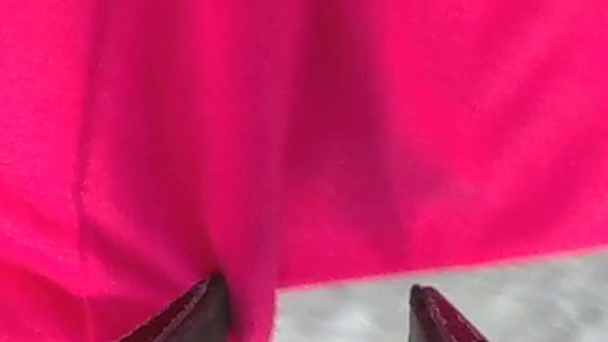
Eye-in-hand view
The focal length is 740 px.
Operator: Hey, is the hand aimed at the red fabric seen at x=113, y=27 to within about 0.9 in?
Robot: Nope
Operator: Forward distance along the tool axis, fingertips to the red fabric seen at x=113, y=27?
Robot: The red fabric seen at x=113, y=27 is 24 mm ahead.
